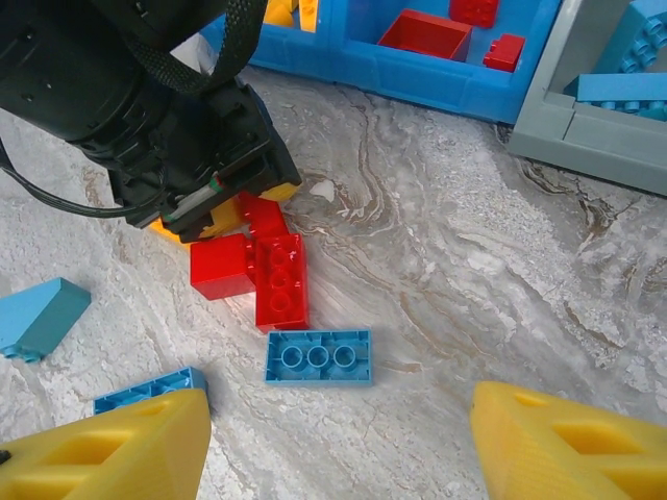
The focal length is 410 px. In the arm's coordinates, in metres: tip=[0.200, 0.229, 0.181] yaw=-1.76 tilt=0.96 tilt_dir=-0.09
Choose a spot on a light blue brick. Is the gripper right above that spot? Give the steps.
Light blue brick: at (318, 357)
Where the gripper would land: (380, 449)
Error right in the picture ≈ -0.033 m
Error up in the picture ≈ 0.050 m
Picture right, in the arm's axes = (cos(yaw), sin(yaw)) = (cos(-1.76), sin(-1.76)) = (-0.188, -0.982)
Picture up, in the arm's axes = (-sin(yaw), cos(yaw)) = (0.982, -0.188)
Move = error right × picture right + error up × picture up = -0.033 × (-0.188, -0.982) + 0.050 × (0.982, -0.188) = (0.055, 0.023) m
New position = tip + move = (0.200, 0.229) + (0.055, 0.023) = (0.255, 0.252) m
Distance to move = √(0.055² + 0.023²) = 0.060 m
Lined up (within 0.02 m)? 0.060 ≥ 0.02, so no
